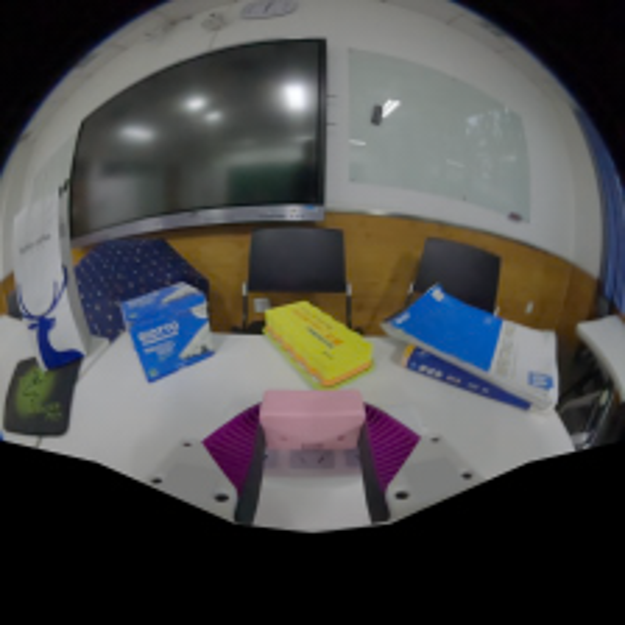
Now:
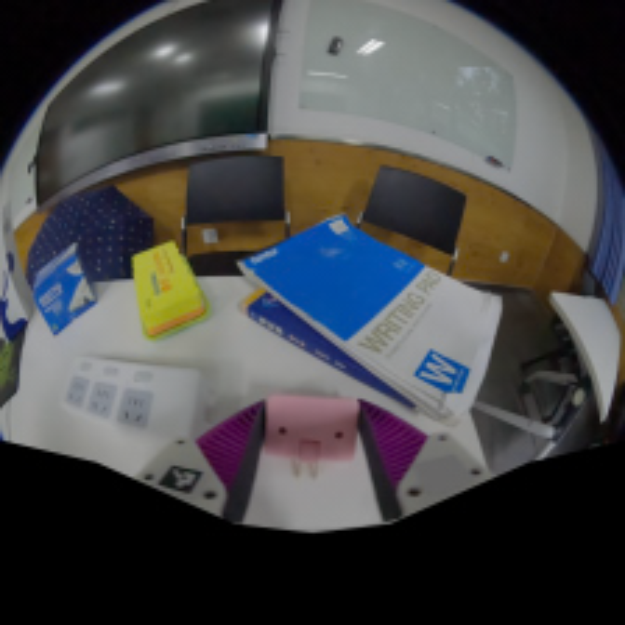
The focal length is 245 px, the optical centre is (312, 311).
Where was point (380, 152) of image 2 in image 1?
[421, 223]
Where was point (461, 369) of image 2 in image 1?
[549, 377]
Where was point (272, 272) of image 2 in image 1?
[416, 330]
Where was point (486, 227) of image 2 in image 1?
[513, 282]
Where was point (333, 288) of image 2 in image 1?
[461, 340]
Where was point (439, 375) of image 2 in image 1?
[541, 382]
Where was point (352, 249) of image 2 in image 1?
[456, 312]
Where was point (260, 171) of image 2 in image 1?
[323, 244]
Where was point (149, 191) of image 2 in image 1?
[201, 252]
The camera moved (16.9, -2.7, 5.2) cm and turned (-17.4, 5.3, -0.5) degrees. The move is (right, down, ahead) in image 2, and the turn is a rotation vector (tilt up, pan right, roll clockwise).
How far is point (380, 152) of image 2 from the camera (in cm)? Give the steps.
Match in image 1: (421, 223)
Lens distortion: too large to triangulate
Depth ≈ 103.7 cm
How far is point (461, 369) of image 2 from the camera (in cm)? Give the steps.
Match in image 1: (549, 377)
Lens distortion: too large to triangulate
Depth ≈ 20.0 cm
